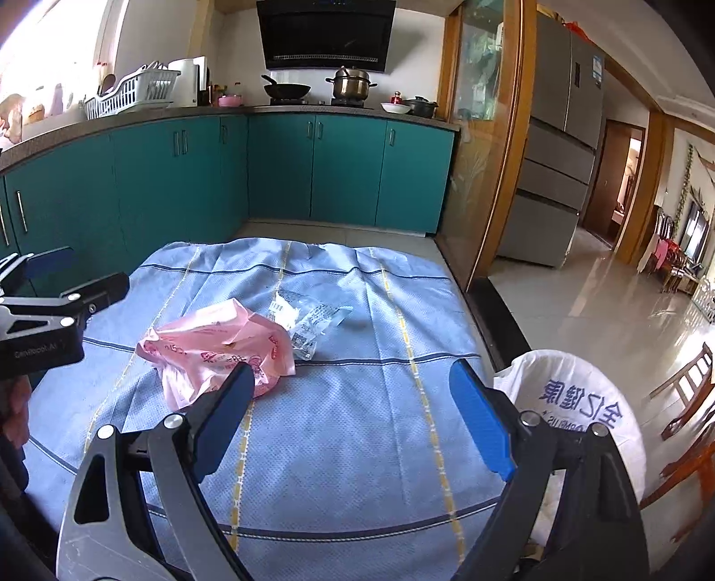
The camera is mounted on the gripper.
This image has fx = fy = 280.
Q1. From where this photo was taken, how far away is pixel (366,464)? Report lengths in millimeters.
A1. ~181 mm

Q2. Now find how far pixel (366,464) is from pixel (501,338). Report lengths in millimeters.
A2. ~1046 mm

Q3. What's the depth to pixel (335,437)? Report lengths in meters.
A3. ~0.198 m

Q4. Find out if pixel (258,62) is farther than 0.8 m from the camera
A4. yes

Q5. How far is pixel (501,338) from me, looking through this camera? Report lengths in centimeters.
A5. ~102.8 cm

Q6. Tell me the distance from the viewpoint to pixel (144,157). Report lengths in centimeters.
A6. ~61.7 cm

